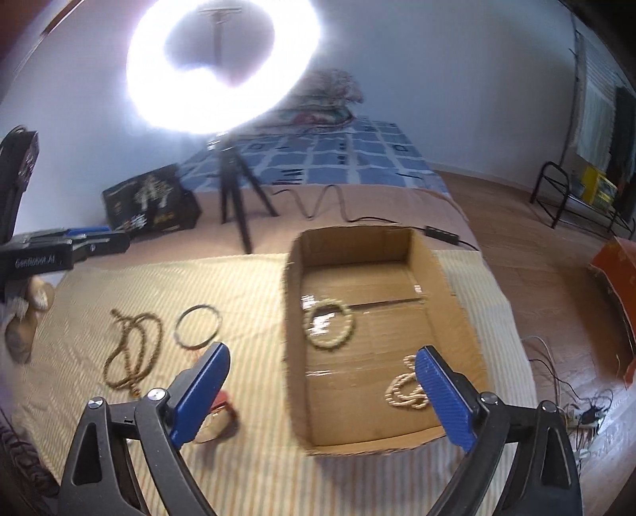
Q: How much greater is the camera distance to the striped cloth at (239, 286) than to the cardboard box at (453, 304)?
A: Looks like 10.4 cm.
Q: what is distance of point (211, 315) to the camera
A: Close to 30.6 cm.
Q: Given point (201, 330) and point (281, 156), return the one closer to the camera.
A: Point (201, 330) is in front.
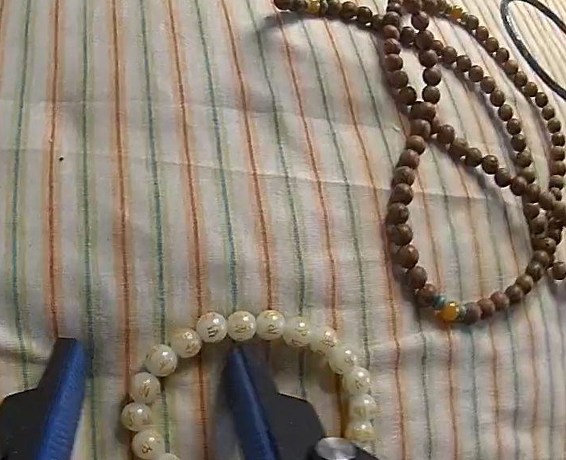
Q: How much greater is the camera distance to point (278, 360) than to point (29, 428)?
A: Looks like 5.1 cm.
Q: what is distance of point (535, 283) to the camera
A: Close to 16.1 cm.
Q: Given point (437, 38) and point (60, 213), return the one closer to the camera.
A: Point (60, 213) is in front.
